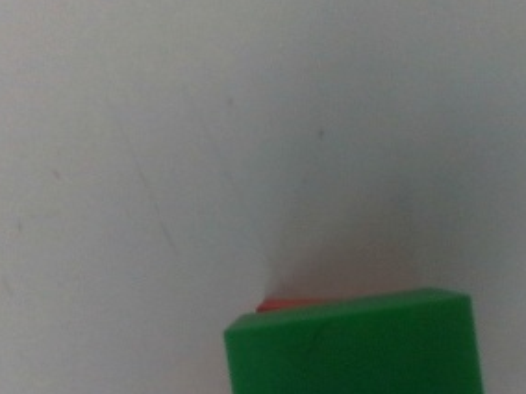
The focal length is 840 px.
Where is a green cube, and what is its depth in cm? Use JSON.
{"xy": [365, 356], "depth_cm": 16.7}
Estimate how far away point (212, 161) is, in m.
0.261
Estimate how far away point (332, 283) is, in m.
0.265
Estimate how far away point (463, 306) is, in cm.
16.9
